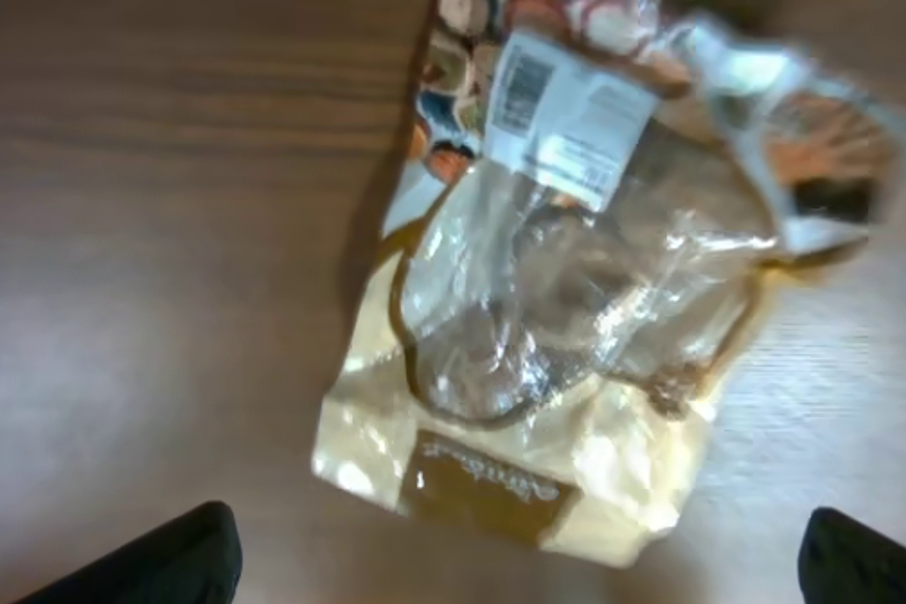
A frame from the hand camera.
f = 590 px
**Question:** How far to the side of the end effector does the snack bag at x=657, y=160 lie?
**Answer:** 41mm right.

